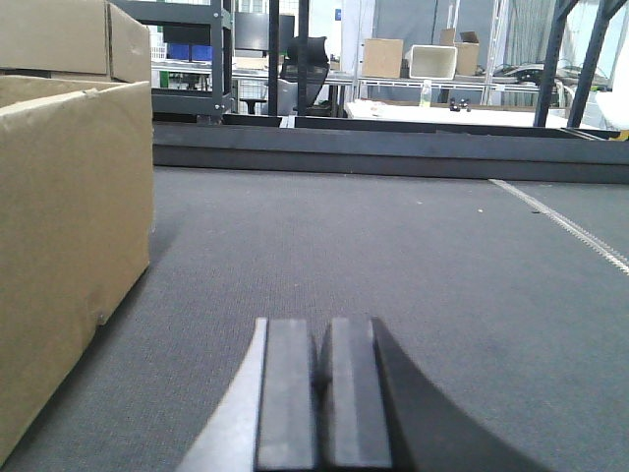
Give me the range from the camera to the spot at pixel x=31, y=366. 28.6 centimeters or so.
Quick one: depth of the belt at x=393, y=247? Estimated at 61.1 centimeters.
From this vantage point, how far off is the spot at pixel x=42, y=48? 87.9 centimeters from the camera.
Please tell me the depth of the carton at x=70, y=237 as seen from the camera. Its depth is about 32.2 centimeters.
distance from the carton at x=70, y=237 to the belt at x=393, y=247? It comes to 39.0 centimeters.
